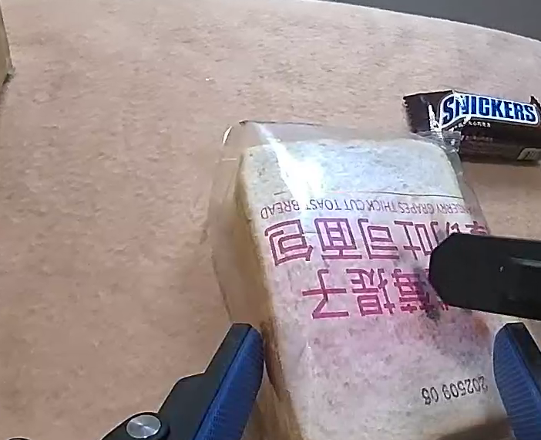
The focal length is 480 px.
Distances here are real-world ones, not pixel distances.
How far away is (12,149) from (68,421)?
0.110 meters

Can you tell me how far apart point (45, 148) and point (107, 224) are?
0.155ft

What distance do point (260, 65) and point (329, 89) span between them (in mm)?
35

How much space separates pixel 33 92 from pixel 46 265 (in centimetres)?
8.9

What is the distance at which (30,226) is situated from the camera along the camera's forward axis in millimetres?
159

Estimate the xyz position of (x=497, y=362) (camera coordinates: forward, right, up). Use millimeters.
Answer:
(100, 52, -34)

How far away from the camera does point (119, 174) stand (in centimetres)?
17.6

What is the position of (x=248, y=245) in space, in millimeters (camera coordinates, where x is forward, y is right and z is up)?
(126, -6, -7)

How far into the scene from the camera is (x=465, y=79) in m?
0.240

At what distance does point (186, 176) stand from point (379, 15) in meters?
0.164

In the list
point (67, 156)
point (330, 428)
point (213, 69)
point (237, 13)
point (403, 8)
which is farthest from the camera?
point (403, 8)

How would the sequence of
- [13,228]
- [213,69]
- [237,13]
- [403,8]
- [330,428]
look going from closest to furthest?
[330,428], [13,228], [213,69], [237,13], [403,8]

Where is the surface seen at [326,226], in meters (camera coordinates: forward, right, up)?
(0.126, 0.015, -0.002)

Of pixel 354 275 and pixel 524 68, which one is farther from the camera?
pixel 524 68

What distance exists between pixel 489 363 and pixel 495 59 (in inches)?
8.48

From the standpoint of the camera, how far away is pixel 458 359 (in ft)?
0.370

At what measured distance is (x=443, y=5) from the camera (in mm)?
695

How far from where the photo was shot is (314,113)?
20.7cm

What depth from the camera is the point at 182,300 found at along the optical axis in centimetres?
15.2

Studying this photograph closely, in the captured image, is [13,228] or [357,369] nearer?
[357,369]

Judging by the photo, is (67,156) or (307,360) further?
(67,156)

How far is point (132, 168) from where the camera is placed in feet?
0.586

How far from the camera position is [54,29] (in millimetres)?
219
